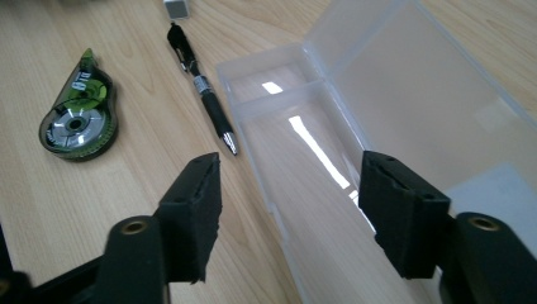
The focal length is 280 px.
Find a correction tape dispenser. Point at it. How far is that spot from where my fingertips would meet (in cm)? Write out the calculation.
Where the fingertips would meet: pixel (289, 167), depth ≈ 11.2 cm
Correction tape dispenser: pixel (79, 123), depth ≈ 19.3 cm
Ahead = object depth − fingertip depth = 19.3 − 11.2 = 8.1 cm
Right of the fingertips ≈ -14.2 cm
Down from the fingertips ≈ -2.7 cm
Total distance = √(ahead² + right² + down²) = √(8.1² + (-14.2)² + (-2.7)²) = 16.6 cm
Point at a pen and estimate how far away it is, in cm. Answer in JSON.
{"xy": [177, 41], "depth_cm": 23.5}
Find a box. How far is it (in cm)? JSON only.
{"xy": [310, 100], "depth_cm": 21.7}
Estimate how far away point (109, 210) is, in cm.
17.9
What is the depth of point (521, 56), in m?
0.24
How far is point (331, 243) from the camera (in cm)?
17.0
